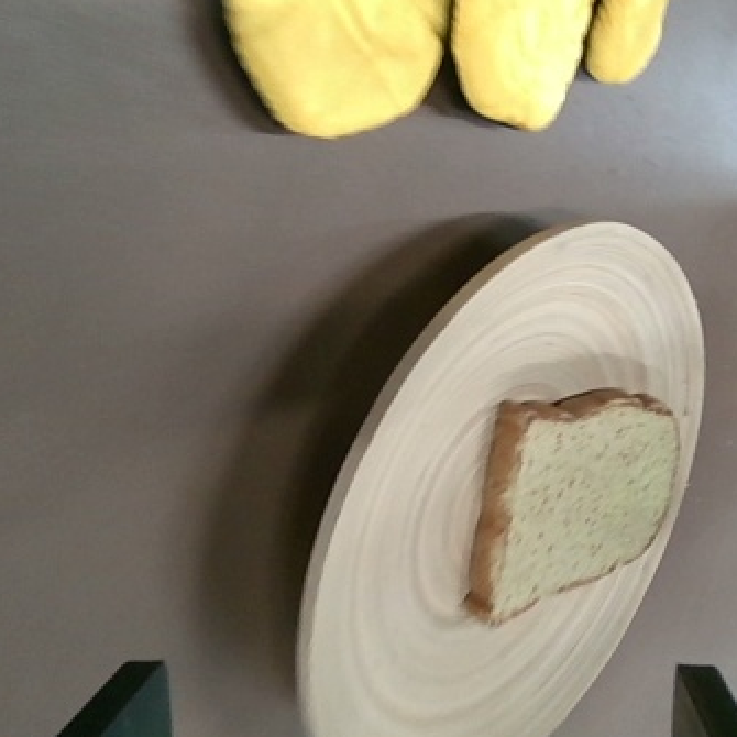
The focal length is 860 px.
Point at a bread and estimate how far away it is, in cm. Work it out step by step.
Position in the image: (584, 469)
Endpoints: (560, 591), (596, 389)
Span in the image = √((596 - 560)² + (591 - 389)²) = 205 px
Actual span ≈ 11.3 cm
Depth = focal length · actual span / span in the image = 860 · 11.3 / 205 = 47.4 cm
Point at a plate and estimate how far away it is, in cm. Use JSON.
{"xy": [427, 702], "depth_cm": 41.9}
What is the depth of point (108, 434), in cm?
27.6
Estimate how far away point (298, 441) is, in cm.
34.0
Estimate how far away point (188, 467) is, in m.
0.303
